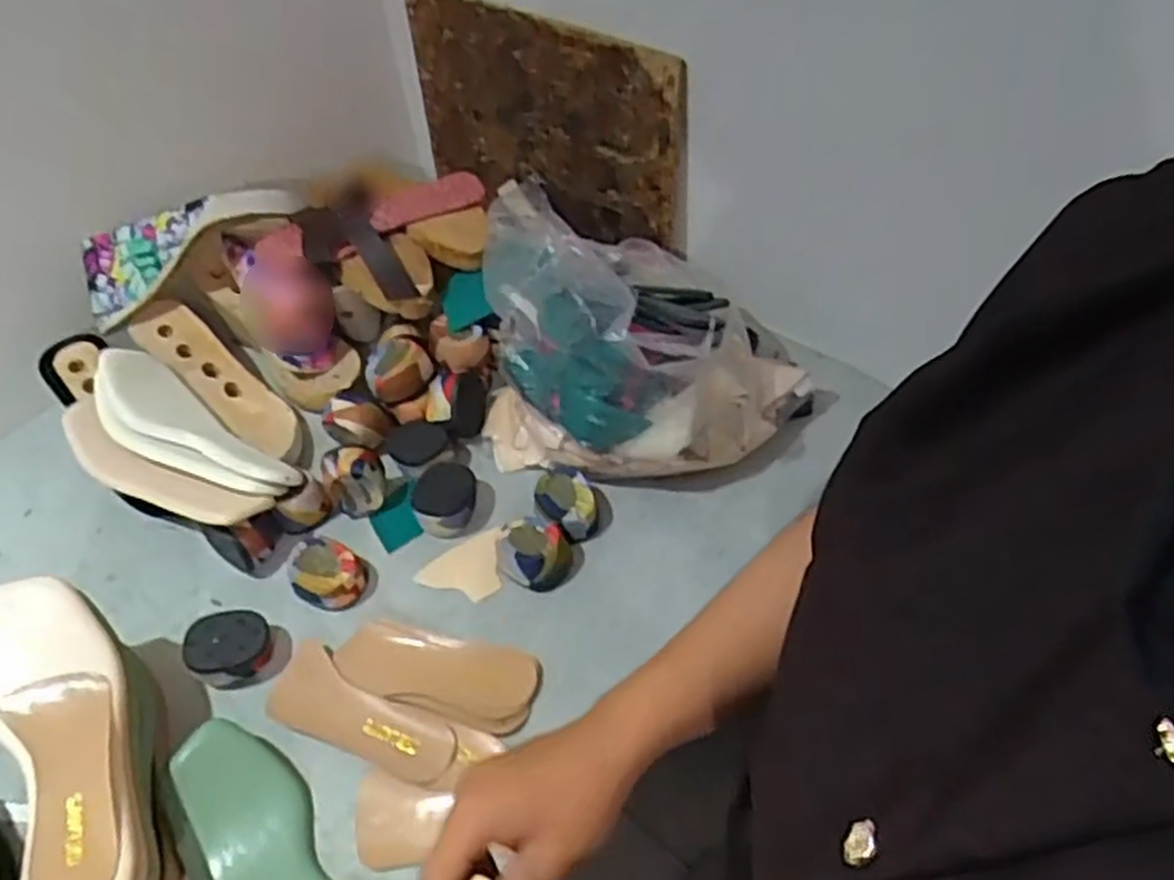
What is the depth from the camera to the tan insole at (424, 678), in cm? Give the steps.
Edges: (338, 648), (530, 713)
True size across the view: about 15.6 cm
Size in the image = sqrt((530 - 338)^2 + (713 - 648)^2) = 203 px
Focal length: about 840 px
Distance from the camera = focal length * true size / size in the image = 840 * 15.6 / 203 = 64.6 cm
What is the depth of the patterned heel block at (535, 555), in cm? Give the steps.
Edges: (496, 555), (574, 555)
True size across the view: about 6.4 cm
Size in the image = 574 - 496 = 78 px
Distance from the camera = focal length * true size / size in the image = 840 * 6.4 / 78 = 68.9 cm
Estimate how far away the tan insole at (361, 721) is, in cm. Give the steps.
Edges: (283, 671), (444, 775)
True size across the view: about 14.3 cm
Size in the image = sqrt((444 - 283)^2 + (775 - 671)^2) = 192 px
Distance from the camera = focal length * true size / size in the image = 840 * 14.3 / 192 = 62.6 cm
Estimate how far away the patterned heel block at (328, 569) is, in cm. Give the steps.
Edges: (287, 572), (369, 572)
True size across the view: about 6.8 cm
Size in the image = 369 - 287 = 82 px
Distance from the camera = focal length * true size / size in the image = 840 * 6.8 / 82 = 69.7 cm
